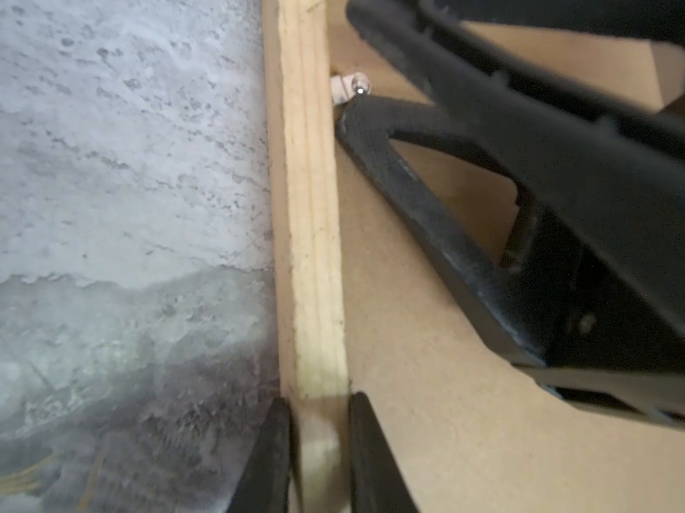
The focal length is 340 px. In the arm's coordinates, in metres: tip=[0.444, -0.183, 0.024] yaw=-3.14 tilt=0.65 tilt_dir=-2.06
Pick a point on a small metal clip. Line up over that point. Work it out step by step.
Small metal clip: pixel (351, 86)
Spot straight below the gripper: (315, 417)
Gap right in the image ~ 0.012 m
Gap up in the image ~ 0.092 m
Image right, in the arm's axes = (cos(yaw), sin(yaw)) = (cos(-3.14), sin(-3.14)) = (-1.000, -0.002)
Image up, in the arm's axes = (-sin(yaw), cos(yaw)) = (0.002, -1.000)
Move = gap right * image right + gap up * image up = 0.012 * (-1.000, -0.002) + 0.092 * (0.002, -1.000) = (-0.012, -0.092) m
Goal = tip + move = (0.444, -0.183) + (-0.012, -0.092) = (0.432, -0.275) m
Length of the move = sqrt((-0.012)**2 + (-0.092)**2) = 0.093 m
Lined up before the move (within 0.02 m)? 0.093 >= 0.02, so no
